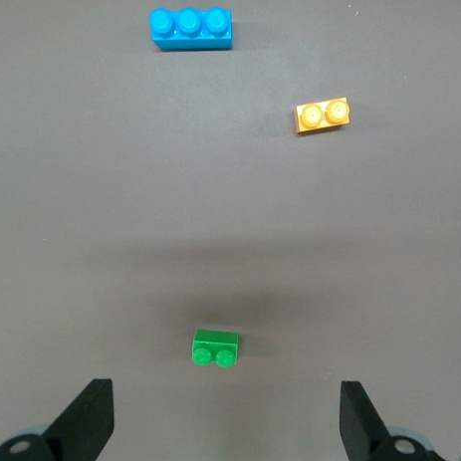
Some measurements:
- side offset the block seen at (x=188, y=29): Left 6 cm.
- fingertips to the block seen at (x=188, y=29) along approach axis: 31 cm.
